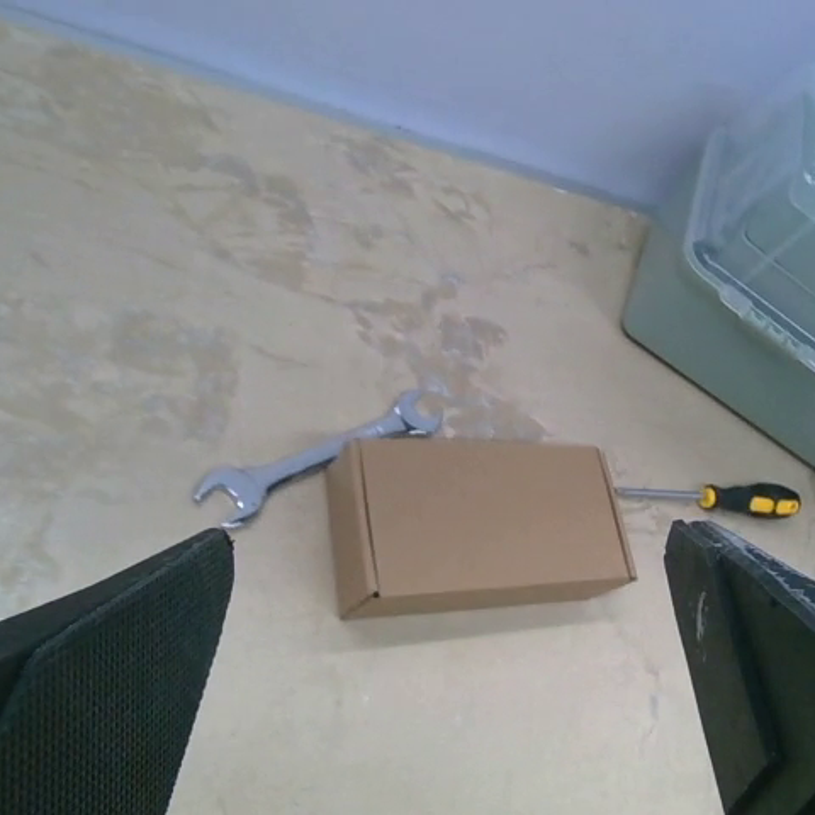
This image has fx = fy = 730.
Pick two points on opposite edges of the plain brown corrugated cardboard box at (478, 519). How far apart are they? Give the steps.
Actual size ≈ 18.6 cm
Endpoints: (331, 531), (617, 508)
Apparent size = sqrt((617 - 331)^2 + (531 - 508)^2) = 287 px
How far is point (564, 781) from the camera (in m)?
0.438
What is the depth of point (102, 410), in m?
0.400
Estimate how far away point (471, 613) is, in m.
0.457
